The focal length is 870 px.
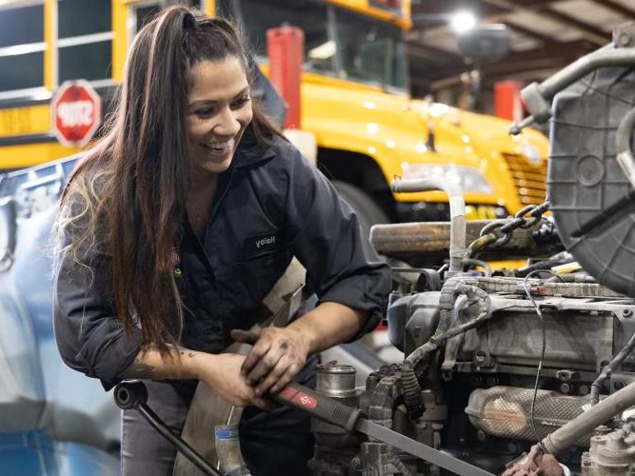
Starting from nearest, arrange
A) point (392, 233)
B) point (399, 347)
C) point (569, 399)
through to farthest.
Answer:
1. point (569, 399)
2. point (399, 347)
3. point (392, 233)

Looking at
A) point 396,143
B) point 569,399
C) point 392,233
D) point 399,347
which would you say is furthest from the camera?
point 396,143

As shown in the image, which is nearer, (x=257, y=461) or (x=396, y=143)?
(x=257, y=461)

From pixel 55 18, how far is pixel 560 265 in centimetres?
382

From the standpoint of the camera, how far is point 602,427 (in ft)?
5.05

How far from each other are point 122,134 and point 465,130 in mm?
3644

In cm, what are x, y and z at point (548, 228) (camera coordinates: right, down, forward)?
(58, -2, 214)

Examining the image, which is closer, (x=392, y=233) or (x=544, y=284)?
(x=544, y=284)

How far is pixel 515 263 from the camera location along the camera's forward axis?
4036 millimetres

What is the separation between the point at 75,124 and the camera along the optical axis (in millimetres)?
4593

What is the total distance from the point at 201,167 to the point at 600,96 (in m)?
0.84

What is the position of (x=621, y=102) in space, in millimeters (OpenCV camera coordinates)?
(446, -199, 1263)

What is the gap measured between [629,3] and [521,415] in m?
10.1

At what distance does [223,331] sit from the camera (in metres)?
1.91

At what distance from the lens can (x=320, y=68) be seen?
17.3ft

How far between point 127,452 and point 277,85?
8.89ft

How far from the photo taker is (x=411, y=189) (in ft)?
7.00

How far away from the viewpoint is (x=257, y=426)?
79.4 inches

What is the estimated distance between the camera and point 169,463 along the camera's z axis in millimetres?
2018

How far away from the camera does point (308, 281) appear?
77.8 inches

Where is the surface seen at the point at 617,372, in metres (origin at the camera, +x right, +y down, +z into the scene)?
(0.55, 0.25, 1.59)

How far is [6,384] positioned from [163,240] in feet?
3.82

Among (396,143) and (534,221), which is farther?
(396,143)
